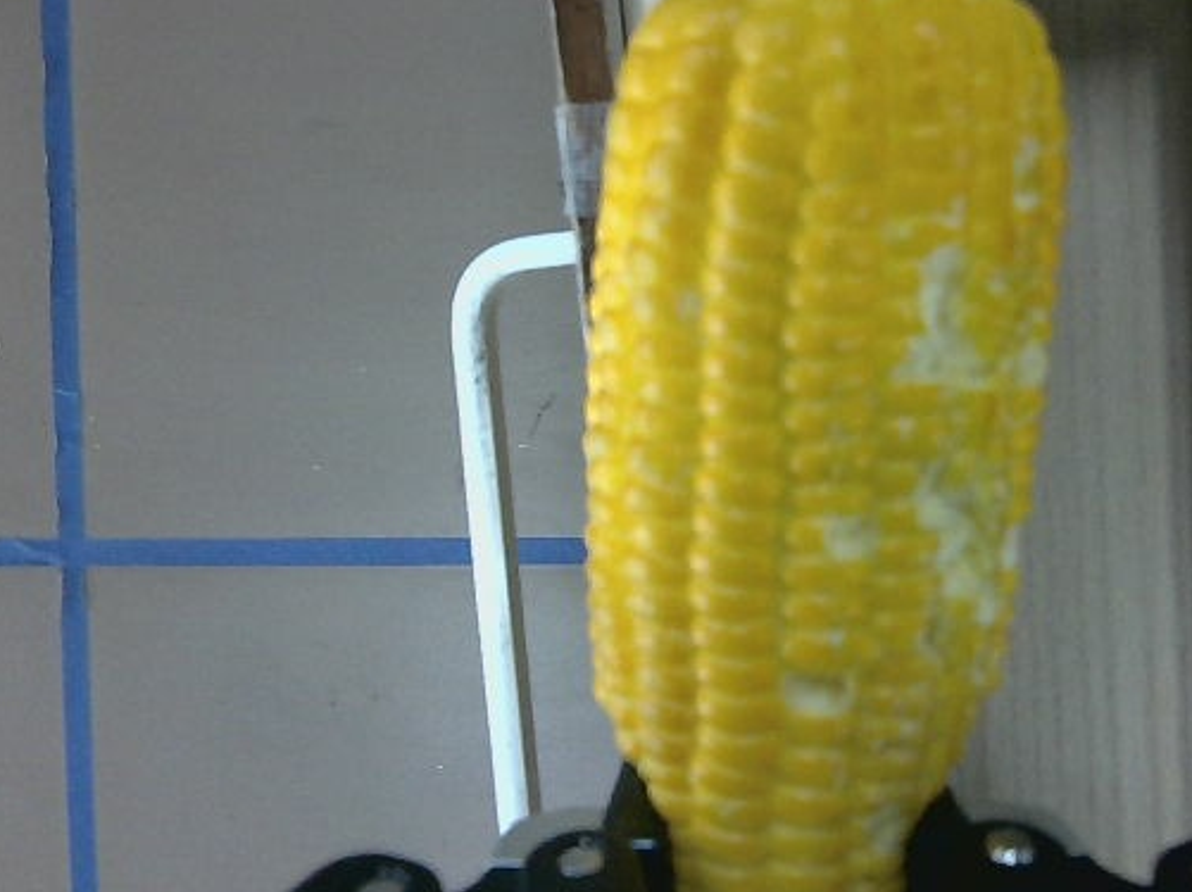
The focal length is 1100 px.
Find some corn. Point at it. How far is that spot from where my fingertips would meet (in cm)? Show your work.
Where the fingertips would meet: pixel (763, 759), depth ≈ 16.0 cm
Corn: pixel (831, 191), depth ≈ 9.8 cm
Forward = object depth − fingertip depth = 9.8 − 16.0 = -6.2 cm
Right of the fingertips ≈ 0.1 cm
Down from the fingertips ≈ -7.3 cm
Straight-line distance = √(forward² + right² + down²) = √((-6.2)² + 0.1² + (-7.3)²) = 9.6 cm
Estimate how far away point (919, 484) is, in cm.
10.3
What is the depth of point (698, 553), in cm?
10.5
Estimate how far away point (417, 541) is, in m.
0.40
